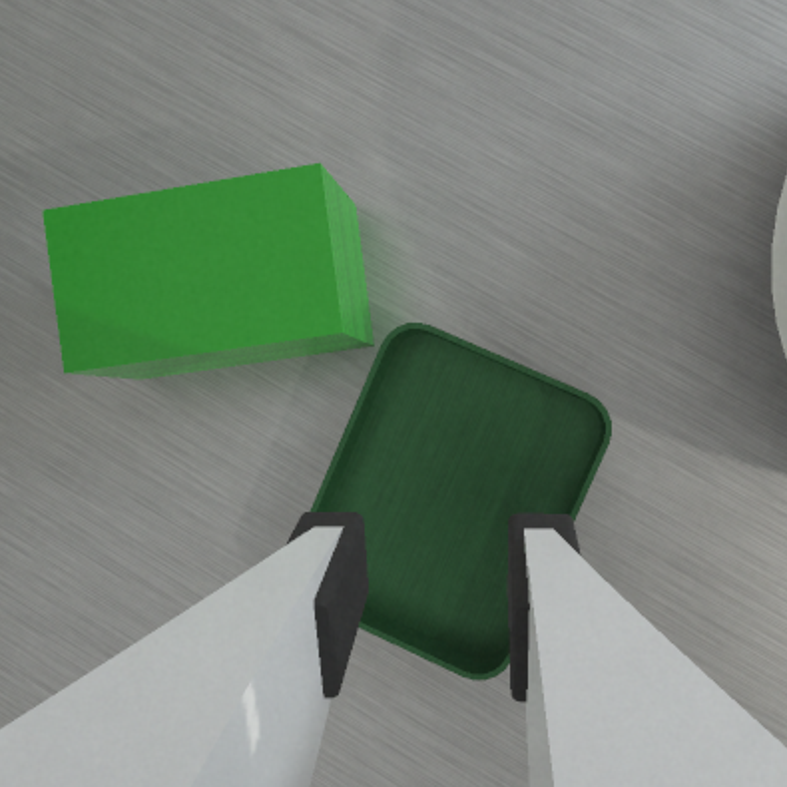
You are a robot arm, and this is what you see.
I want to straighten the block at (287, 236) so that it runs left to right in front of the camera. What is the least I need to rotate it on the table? Approximately 7 deg
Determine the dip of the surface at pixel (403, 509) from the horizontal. Approximately 0 deg
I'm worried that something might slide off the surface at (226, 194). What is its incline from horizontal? Approximately 0 deg
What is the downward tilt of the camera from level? Approximately 79 deg
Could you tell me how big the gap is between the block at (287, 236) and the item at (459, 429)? Approximately 5 millimetres
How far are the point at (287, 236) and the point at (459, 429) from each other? Approximately 73 millimetres
